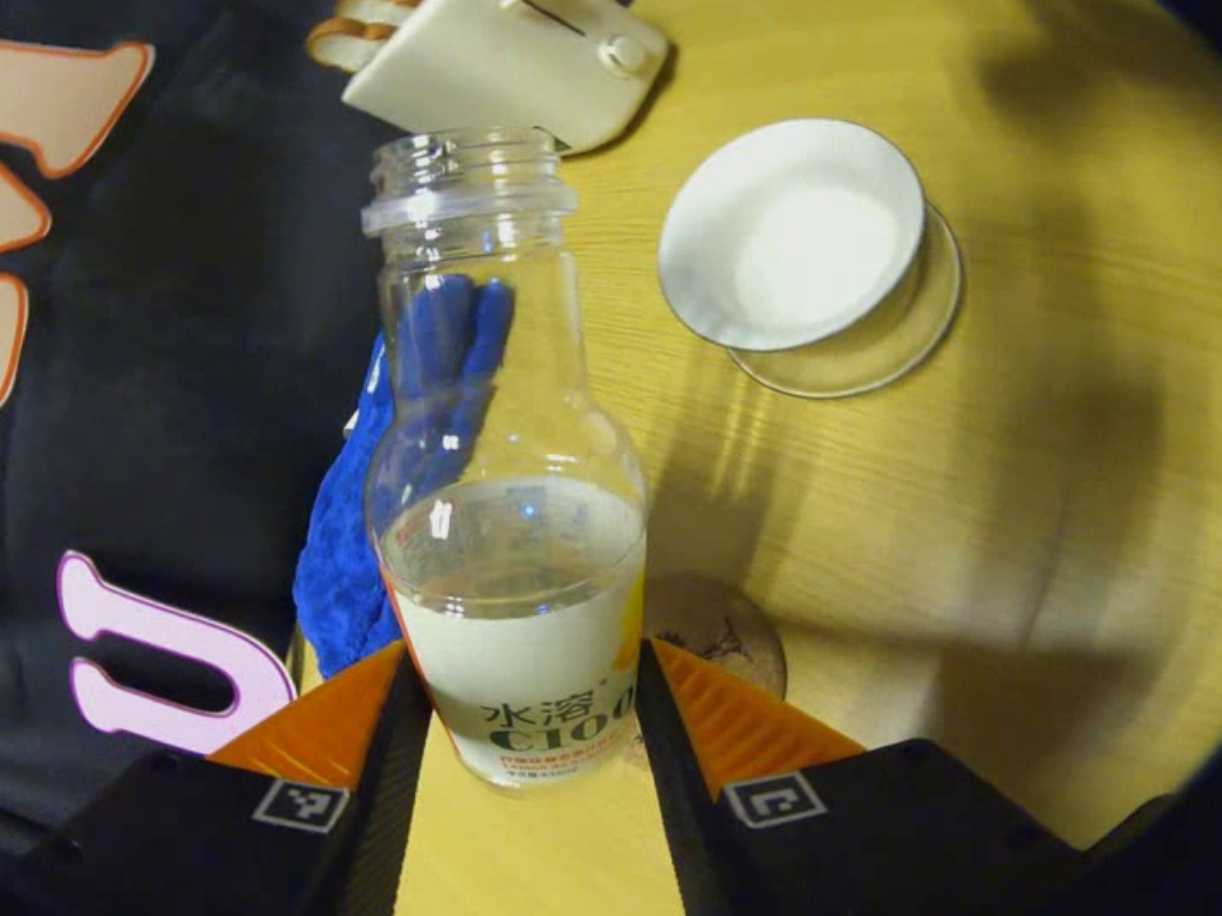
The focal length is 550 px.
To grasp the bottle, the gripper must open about 0.049 metres.
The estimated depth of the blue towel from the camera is 0.087 metres.
